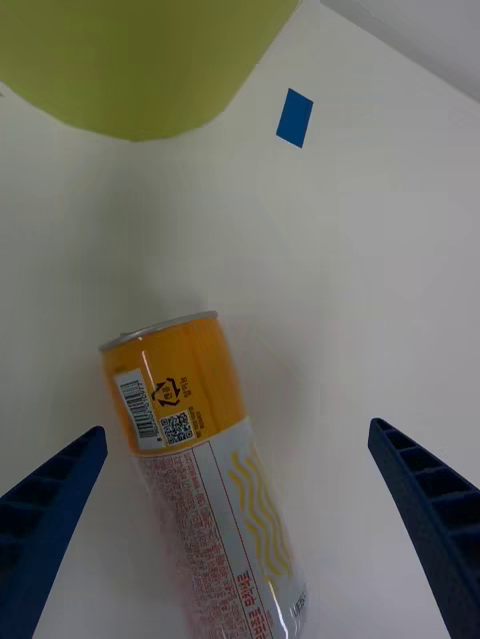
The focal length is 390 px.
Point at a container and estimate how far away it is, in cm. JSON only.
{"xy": [200, 459], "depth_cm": 14.2}
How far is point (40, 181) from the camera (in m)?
0.186
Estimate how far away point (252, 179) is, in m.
0.231
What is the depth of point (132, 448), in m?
0.156
